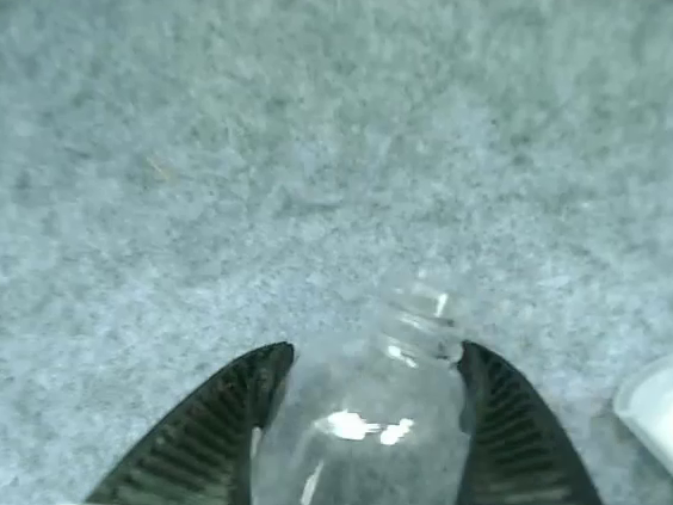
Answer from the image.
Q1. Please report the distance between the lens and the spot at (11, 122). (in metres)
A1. 0.140 metres

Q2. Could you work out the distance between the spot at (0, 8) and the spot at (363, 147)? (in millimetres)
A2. 98 millimetres

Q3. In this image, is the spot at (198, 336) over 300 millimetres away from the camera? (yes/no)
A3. No

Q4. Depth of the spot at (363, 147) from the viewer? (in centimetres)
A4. 11.7 centimetres

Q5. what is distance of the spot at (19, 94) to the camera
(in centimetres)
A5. 13.8 centimetres

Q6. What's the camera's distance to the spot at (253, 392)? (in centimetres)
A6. 10.3 centimetres

